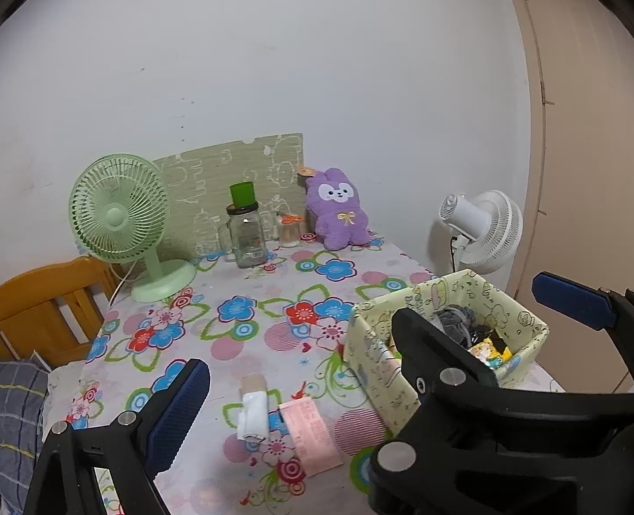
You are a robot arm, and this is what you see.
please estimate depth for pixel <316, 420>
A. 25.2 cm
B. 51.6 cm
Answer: A
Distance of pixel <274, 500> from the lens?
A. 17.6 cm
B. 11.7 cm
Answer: A
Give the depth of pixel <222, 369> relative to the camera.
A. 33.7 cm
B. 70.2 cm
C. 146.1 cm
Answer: A
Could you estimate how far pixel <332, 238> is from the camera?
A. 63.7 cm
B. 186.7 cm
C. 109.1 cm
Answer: A
